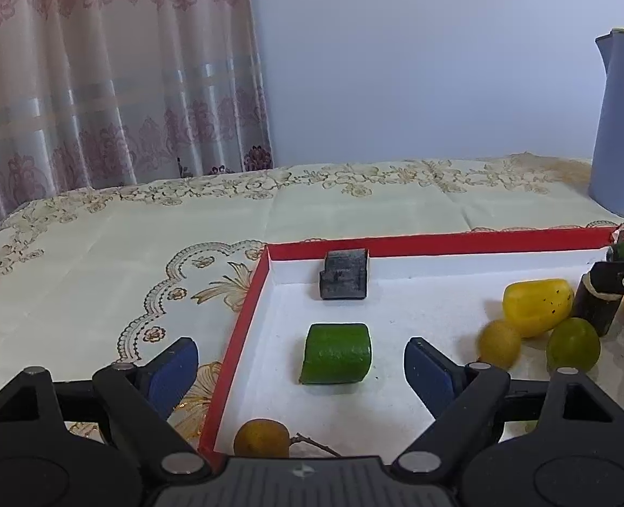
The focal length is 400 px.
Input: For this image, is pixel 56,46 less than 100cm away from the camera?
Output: yes
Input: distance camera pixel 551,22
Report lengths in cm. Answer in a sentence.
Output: Pixel 551,22 lies at roughly 79.5cm from the camera.
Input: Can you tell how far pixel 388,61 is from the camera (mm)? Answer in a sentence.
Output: The depth of pixel 388,61 is 1049mm.
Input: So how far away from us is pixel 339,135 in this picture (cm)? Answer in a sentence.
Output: Seen from the camera, pixel 339,135 lies at a depth of 122.5cm.
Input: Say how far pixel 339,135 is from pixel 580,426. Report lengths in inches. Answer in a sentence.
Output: A string stretched from pixel 339,135 to pixel 580,426 would measure 48.5in.
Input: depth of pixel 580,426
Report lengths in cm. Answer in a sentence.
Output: From the lens, pixel 580,426 is about 6.1cm away.
